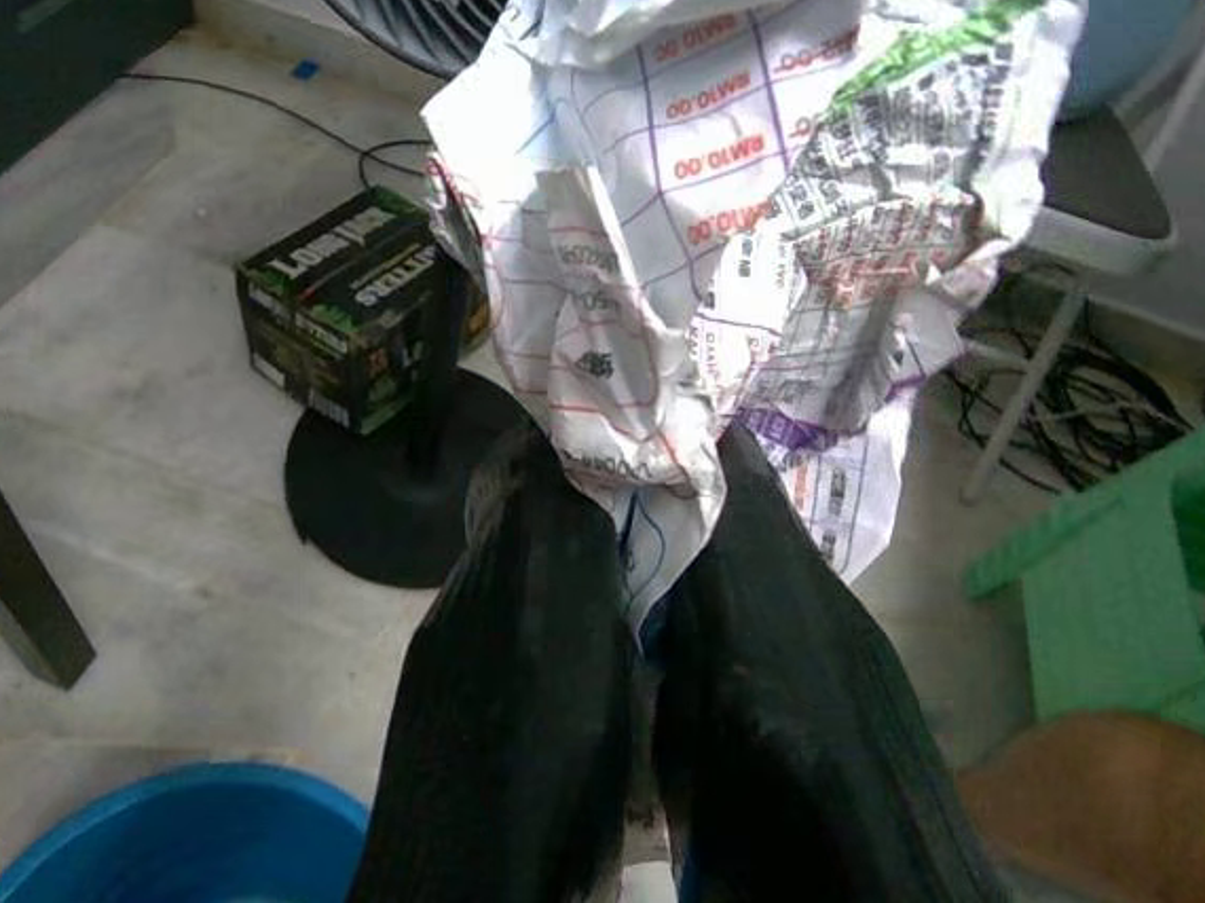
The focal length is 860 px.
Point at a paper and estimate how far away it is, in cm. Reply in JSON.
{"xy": [743, 136], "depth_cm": 6.2}
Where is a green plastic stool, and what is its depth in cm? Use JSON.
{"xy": [1113, 565], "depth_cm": 77.9}
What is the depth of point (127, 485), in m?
0.87
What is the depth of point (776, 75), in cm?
6.1
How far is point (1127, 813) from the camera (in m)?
0.49
